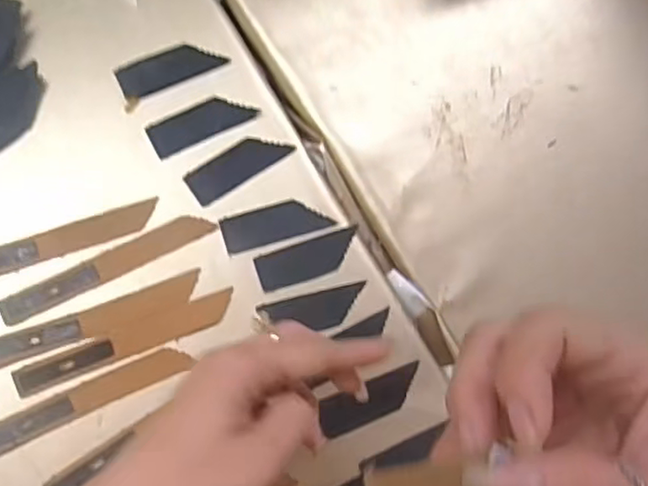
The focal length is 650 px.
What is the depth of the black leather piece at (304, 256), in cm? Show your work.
Edge pixels: (255, 269), (354, 235)
True size ~ 6.3 cm
Size in pixels = sqrt((354 - 255)**2 + (269 - 235)**2) = 105 px
Depth = focal length * true size / size in pixels = 650 * 6.3 / 105 = 39.0 cm
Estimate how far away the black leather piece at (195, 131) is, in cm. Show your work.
Edge pixels: (156, 154), (257, 109)
True size ~ 6.7 cm
Size in pixels = sqrt((257 - 156)**2 + (154 - 109)**2) = 111 px
Depth = focal length * true size / size in pixels = 650 * 6.7 / 111 = 39.2 cm
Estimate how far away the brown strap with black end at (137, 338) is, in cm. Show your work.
Edge pixels: (15, 387), (230, 303)
True size ~ 13.2 cm
Size in pixels = sqrt((230 - 15)**2 + (387 - 303)**2) = 231 px
Depth = focal length * true size / size in pixels = 650 * 13.2 / 231 = 37.1 cm
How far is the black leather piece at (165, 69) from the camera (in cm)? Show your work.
Edge pixels: (125, 98), (228, 58)
True size ~ 6.8 cm
Size in pixels = sqrt((228 - 125)**2 + (98 - 58)**2) = 110 px
Depth = focal length * true size / size in pixels = 650 * 6.8 / 110 = 40.2 cm
